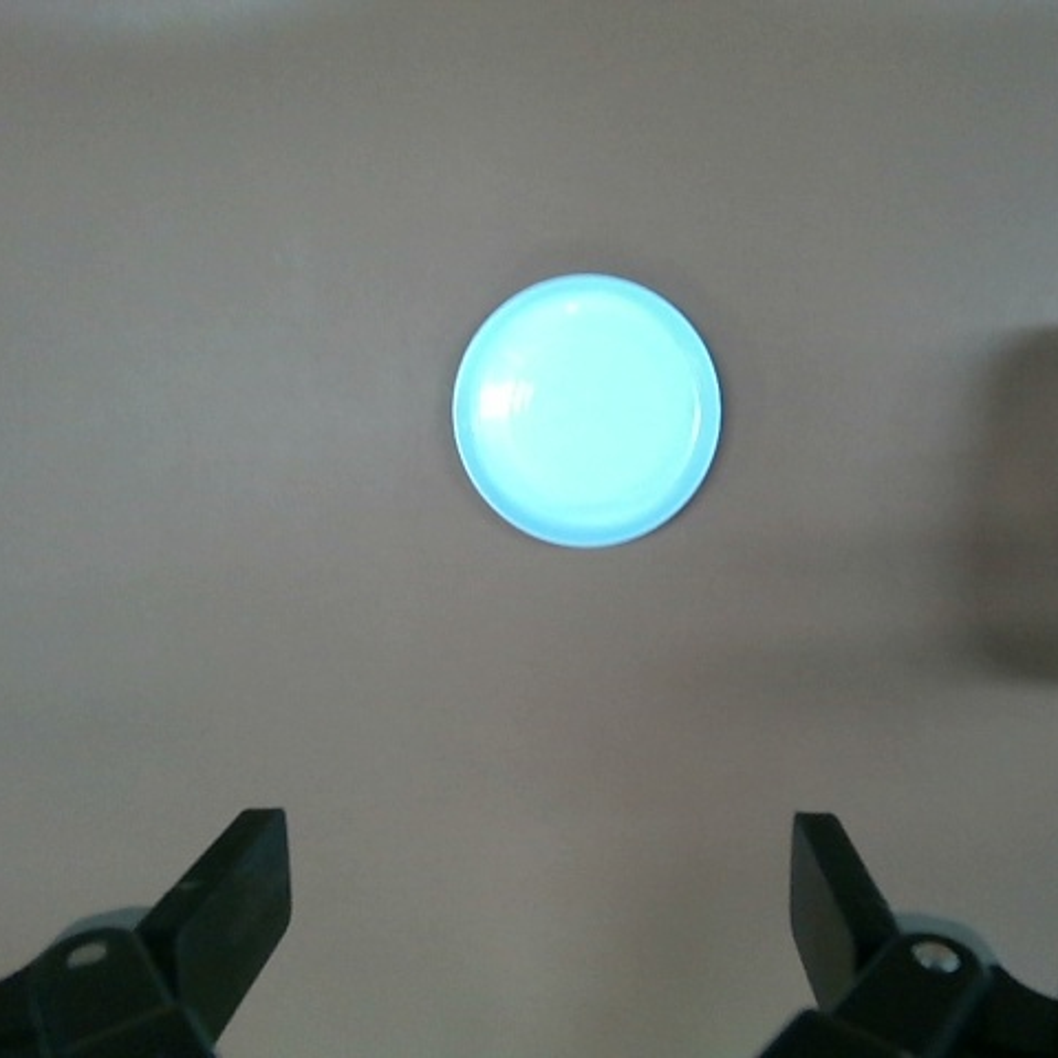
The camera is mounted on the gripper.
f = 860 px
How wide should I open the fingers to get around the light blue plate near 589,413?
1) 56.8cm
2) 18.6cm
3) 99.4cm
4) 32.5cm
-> 2) 18.6cm
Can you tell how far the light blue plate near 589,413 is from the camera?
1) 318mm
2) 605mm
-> 2) 605mm
